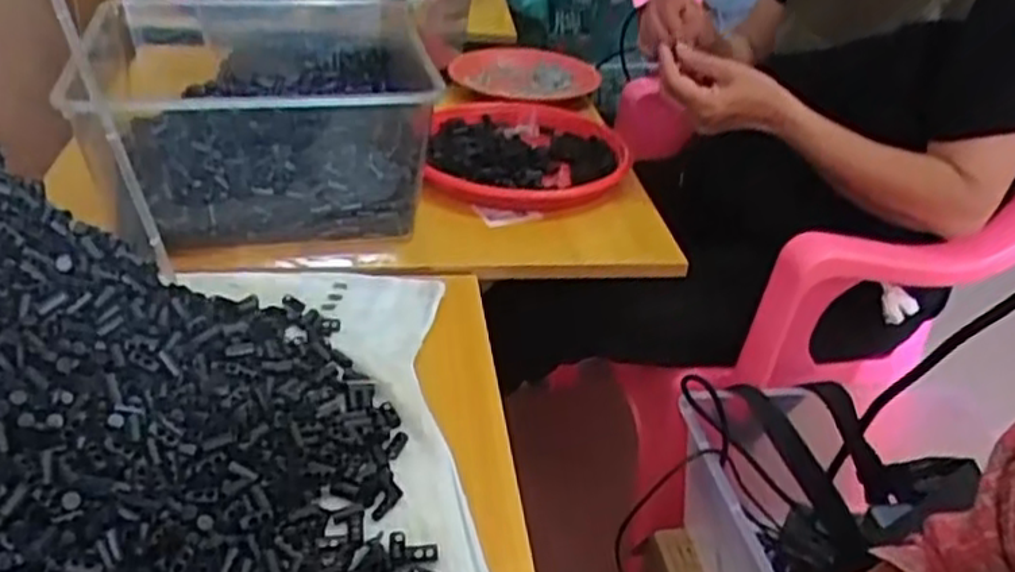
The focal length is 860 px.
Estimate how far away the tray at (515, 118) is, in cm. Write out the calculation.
Edges: (430, 133), (630, 156)
Real size ≈ 22.7 cm
Size in pixels = sqrt((630 - 430)^2 + (156 - 133)^2) = 201 px
Distance = focal length * real size / size in pixels = 860 * 22.7 / 201 = 97.1 cm
